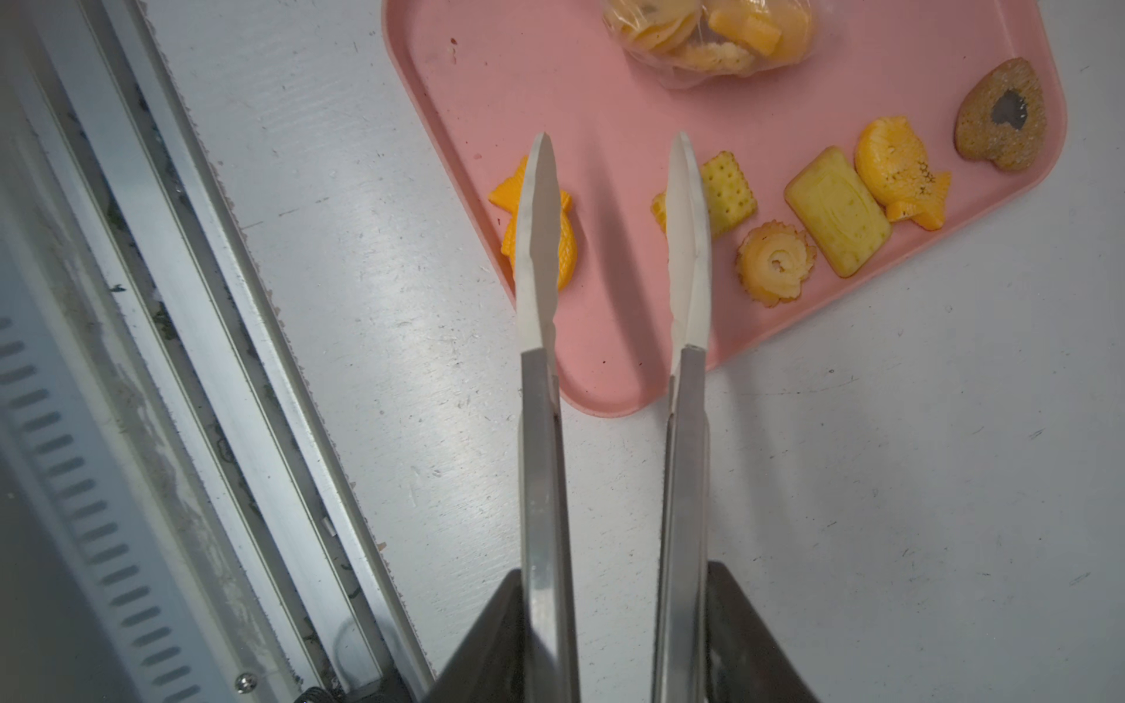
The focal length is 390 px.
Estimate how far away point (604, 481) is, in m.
0.24
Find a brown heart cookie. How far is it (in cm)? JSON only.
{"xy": [1002, 116], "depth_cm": 21.5}
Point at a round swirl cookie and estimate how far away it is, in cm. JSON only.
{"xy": [777, 262], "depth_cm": 20.6}
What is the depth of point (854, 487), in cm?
24.5
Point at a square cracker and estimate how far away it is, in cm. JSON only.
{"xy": [728, 195], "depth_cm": 20.6}
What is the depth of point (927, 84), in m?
0.22
